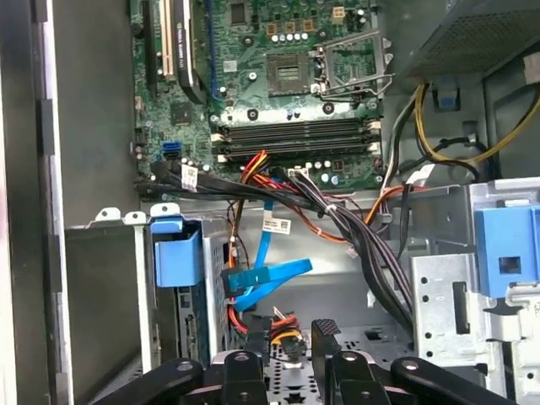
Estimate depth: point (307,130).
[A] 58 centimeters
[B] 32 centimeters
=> [B] 32 centimeters
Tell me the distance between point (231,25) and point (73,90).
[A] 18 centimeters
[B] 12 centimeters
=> [A] 18 centimeters
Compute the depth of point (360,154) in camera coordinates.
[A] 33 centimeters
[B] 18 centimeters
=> [A] 33 centimeters
